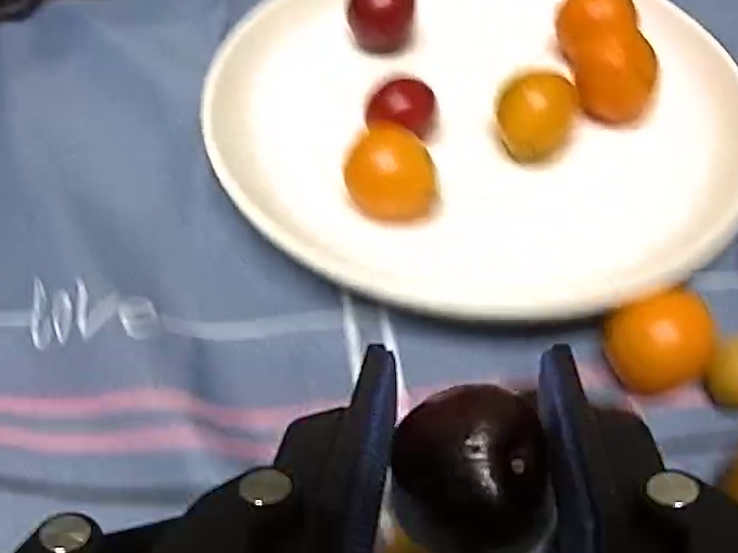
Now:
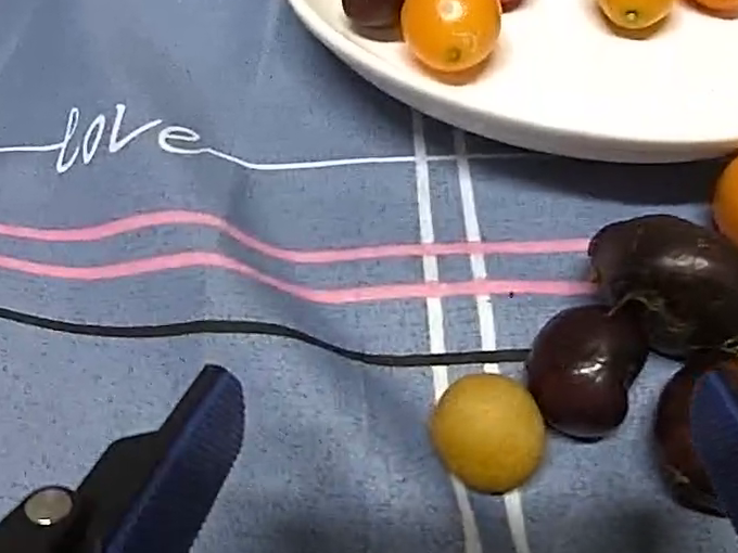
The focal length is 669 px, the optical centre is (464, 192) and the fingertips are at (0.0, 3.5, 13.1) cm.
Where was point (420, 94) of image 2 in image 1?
[340, 272]
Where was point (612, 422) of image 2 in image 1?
[520, 549]
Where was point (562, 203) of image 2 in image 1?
[476, 357]
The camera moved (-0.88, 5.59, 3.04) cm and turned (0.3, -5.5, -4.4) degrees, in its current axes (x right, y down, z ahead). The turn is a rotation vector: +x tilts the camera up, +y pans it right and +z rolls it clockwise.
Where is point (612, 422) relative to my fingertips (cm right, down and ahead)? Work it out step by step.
Same point in image 1: (520, 549)
Lens distortion: too large to triangulate
Estimated depth ≈ 14.8 cm
Right of the camera ≈ 3.5 cm
Down from the camera ≈ 5.4 cm
Offset = (right, down, depth) - fingertips = (3.5, 5.4, 14.8) - (0.0, 3.5, 13.1) = (3.5, 1.9, 1.7) cm
Between the fingers? no
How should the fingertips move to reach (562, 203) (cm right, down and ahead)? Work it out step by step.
Same point in image 1: (476, 357)
Lens distortion: small
Without the rotation = (476, 357) rotated by (-0.3, 5.5, 4.4) degrees = (528, 365)
Parallax in y = 365 - 203 = 162 px
Pixels from centre = 365 - 192 = 173 px
Depth = (focal length × move down - pixels from centre × move ahead) / parallax = (669 × 5.59 - 173 × 3.04) / 162 = (3739.71 - 525.92) / 162 = 3213.79 / 162 = 19.8 cm
Right of the camera = (x - centre x) × depth / focal length = (562 - 464) × 19.8 / 669 = 2.9 cm
Down from the camera = (y - centre y) × depth / focal length = (203 - 192) × 19.8 / 669 = 0.3 cm
Offset = (right, down, depth) - fingertips = (2.9, 0.3, 19.8) - (0.0, 3.5, 13.1) = (2.9, -3.2, 6.7) cm
Between the fingers? no
